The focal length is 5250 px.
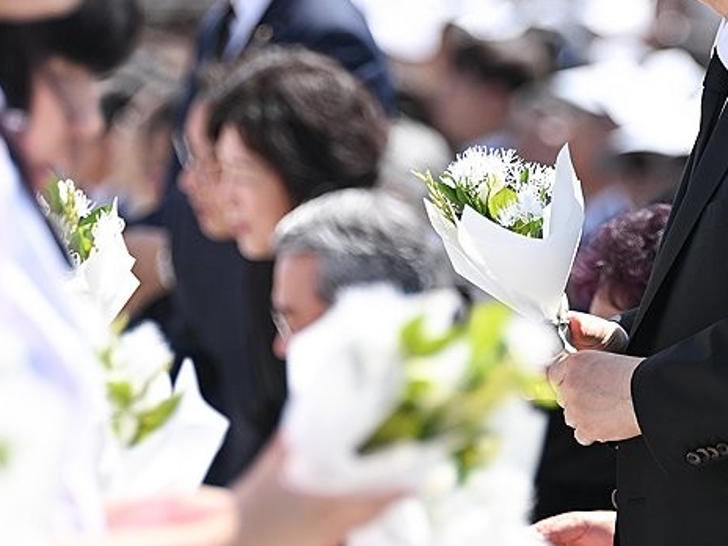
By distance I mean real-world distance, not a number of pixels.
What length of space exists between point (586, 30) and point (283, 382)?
16431 millimetres

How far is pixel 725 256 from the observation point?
25.2 feet

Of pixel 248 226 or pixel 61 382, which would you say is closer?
pixel 61 382

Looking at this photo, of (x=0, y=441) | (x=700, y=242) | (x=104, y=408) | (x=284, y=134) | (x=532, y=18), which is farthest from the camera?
(x=532, y=18)

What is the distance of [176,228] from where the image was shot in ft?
41.7

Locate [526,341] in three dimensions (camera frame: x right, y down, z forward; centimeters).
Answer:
(15, 6, 499)

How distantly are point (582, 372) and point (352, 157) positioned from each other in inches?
142

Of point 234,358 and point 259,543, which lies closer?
point 259,543

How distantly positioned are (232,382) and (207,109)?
80 centimetres

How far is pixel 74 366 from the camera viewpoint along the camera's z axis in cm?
537

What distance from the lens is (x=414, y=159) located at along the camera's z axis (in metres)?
15.2

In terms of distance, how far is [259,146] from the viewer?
1111 centimetres

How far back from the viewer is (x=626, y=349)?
808 centimetres

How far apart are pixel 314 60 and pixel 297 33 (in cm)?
137

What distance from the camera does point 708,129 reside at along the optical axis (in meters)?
8.00

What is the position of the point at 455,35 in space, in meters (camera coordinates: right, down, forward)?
(0.39, -1.02, 22.48)

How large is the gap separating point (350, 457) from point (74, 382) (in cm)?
60

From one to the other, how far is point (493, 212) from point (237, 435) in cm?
375

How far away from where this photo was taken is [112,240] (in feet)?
26.0

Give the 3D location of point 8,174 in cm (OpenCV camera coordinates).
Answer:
(-36, -10, 527)

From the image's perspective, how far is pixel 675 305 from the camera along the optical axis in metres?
7.84

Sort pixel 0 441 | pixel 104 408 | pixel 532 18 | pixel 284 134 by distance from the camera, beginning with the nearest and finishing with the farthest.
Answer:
1. pixel 0 441
2. pixel 104 408
3. pixel 284 134
4. pixel 532 18

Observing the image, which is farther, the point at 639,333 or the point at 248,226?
the point at 248,226
